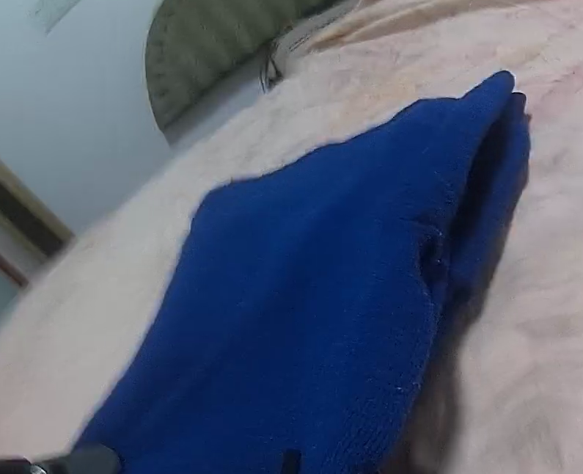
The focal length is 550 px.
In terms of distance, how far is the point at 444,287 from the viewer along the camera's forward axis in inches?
7.59

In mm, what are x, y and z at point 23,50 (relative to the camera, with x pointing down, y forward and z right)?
(-593, 1453, -807)

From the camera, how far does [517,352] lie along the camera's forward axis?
16.7 centimetres

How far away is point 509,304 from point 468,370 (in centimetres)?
3.0

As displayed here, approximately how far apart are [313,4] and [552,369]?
1.49 metres

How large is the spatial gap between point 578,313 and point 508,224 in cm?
6.5

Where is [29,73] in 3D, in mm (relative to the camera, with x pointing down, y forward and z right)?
(-524, 1481, -790)

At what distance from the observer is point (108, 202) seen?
1.67 m

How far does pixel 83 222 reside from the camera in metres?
1.68

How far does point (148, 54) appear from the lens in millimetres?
1480

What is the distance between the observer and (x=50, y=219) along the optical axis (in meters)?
1.47

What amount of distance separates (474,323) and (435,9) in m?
0.41

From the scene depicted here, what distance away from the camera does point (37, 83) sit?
1.50 meters

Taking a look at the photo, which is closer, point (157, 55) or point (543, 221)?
point (543, 221)

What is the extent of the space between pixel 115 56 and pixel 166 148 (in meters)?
0.33

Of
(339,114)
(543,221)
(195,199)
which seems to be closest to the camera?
(543,221)

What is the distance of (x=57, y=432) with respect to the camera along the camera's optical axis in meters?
0.39

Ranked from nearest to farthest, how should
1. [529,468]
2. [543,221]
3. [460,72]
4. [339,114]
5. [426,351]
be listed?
[529,468] < [426,351] < [543,221] < [460,72] < [339,114]

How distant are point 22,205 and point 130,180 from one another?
1.181 feet

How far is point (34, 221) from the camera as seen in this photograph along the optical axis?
1.42 metres

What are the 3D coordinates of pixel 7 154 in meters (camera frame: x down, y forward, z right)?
(-0.294, 1.565, -0.897)

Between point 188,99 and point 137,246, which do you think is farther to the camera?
point 188,99

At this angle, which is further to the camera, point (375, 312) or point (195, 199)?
point (195, 199)
